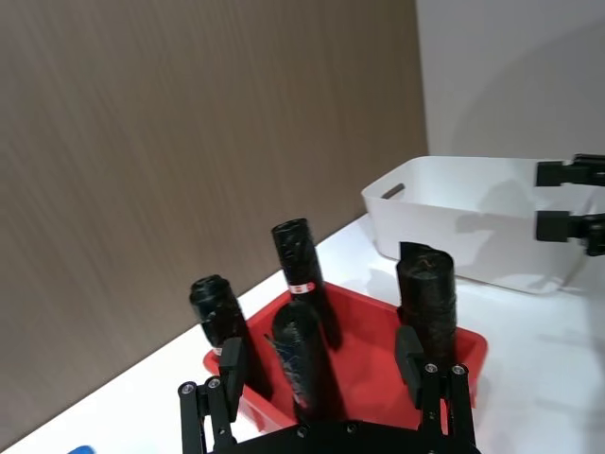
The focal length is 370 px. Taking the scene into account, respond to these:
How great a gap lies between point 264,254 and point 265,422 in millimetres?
321

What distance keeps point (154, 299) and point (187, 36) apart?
369 millimetres

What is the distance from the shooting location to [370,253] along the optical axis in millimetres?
658

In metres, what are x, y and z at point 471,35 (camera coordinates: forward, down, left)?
(0.741, -0.374, -0.335)

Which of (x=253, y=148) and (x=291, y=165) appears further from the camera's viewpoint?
(x=291, y=165)

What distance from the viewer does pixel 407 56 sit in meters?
0.812

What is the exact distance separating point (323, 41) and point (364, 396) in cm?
56.9

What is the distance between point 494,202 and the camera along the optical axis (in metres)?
0.636

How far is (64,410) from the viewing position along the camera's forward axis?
1.573ft

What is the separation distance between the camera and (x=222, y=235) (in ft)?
1.937

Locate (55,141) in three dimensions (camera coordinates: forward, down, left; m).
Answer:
(0.425, -0.093, 0.287)

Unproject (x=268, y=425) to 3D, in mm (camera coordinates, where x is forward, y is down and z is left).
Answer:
(362, 198, 34)

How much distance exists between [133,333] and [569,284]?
59.1 centimetres

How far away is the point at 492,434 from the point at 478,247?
0.229m

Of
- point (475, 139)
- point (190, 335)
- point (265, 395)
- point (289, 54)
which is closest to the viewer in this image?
point (265, 395)

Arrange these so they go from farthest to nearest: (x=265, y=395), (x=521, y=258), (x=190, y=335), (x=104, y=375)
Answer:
1. (x=190, y=335)
2. (x=104, y=375)
3. (x=521, y=258)
4. (x=265, y=395)

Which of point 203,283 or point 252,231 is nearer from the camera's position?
point 203,283

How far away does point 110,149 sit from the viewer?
1.523ft

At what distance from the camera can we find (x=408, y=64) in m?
0.820

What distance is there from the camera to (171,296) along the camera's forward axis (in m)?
0.551

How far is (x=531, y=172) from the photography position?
1.871ft

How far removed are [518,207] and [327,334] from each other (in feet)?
1.280

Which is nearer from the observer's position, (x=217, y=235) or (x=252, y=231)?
(x=217, y=235)
